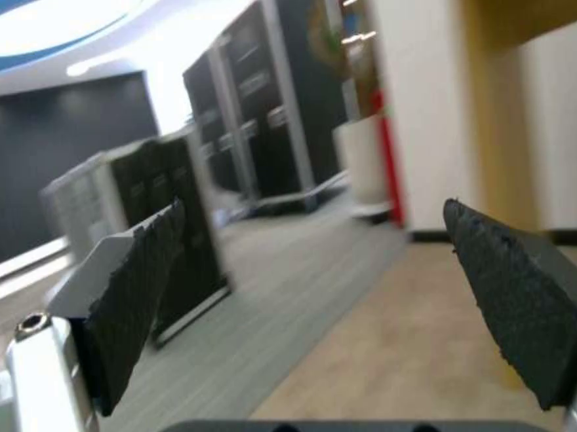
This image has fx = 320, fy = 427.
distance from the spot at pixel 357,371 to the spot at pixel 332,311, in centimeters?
31.4 cm
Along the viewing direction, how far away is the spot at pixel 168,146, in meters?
1.548 m
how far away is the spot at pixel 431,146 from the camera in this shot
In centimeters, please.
130.0 cm
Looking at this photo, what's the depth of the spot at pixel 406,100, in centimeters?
133.0 cm
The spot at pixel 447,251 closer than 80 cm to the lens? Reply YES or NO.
NO
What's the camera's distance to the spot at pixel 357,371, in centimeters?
90.9 cm
